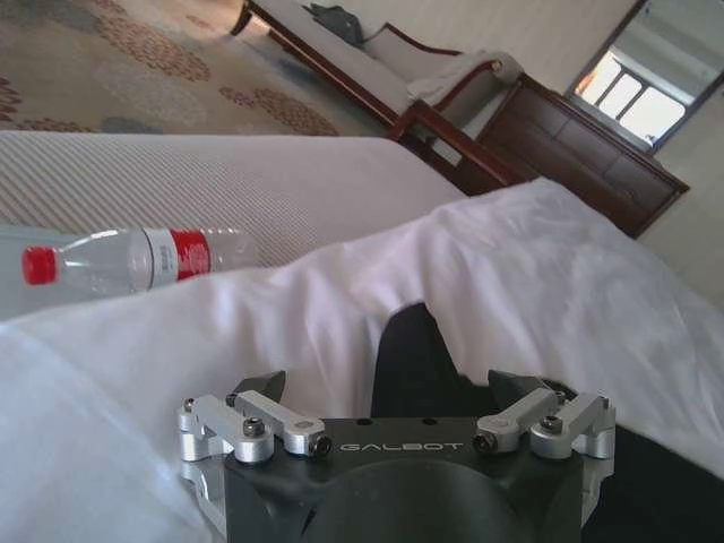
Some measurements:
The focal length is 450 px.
Quick check: how far is the spot at pixel (152, 402) from the spot at pixel (562, 220)? (in cm) Just the number.
102.0
distance from the spot at pixel (663, 268) to the spot at pixel (671, 200)? (in cm) Just the number.
166.5
Can you tell how far the spot at pixel (652, 458) is from the camera? (in cm) Just the number.
35.6
